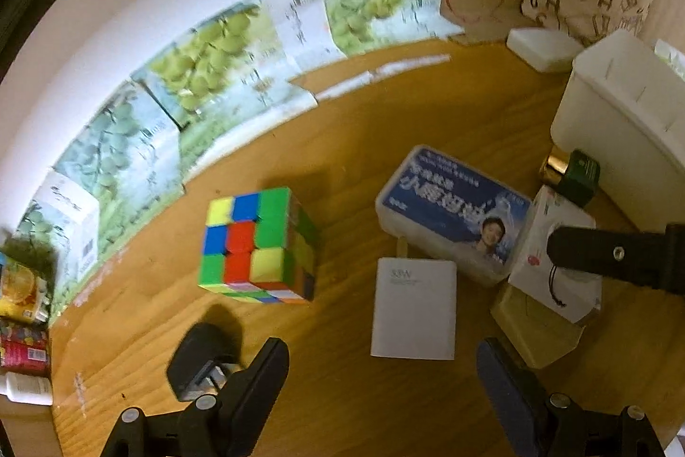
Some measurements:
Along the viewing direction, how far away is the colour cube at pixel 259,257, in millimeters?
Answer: 140 mm.
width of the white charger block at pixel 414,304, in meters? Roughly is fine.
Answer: 0.04 m.
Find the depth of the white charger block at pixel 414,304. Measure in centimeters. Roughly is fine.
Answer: 16 cm.
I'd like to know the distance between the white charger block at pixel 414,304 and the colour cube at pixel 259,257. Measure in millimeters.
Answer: 86 mm.
